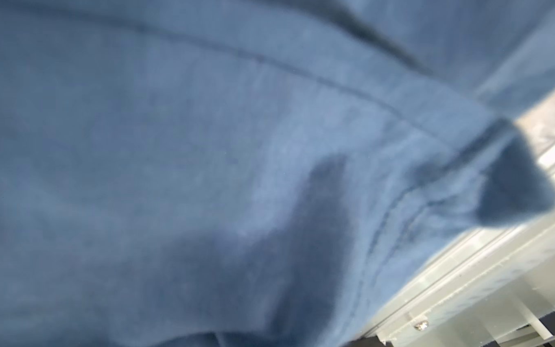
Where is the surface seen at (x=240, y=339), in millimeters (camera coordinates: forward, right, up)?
(79, -11, -44)

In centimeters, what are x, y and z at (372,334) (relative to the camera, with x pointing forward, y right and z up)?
(21.7, 6.9, -11.3)

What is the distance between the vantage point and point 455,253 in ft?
0.48

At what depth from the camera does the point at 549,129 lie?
0.239 feet

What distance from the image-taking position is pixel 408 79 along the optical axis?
49 millimetres

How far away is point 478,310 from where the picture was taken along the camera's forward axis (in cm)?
27.3

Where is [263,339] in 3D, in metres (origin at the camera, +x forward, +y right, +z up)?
(0.082, -0.005, -0.045)

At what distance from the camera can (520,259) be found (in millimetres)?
185

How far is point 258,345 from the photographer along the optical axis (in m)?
0.08

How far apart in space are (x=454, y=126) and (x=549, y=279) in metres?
0.30

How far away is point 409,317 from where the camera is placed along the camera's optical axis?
0.668ft

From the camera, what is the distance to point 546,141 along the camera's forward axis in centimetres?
7.8

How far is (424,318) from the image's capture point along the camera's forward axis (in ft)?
0.70
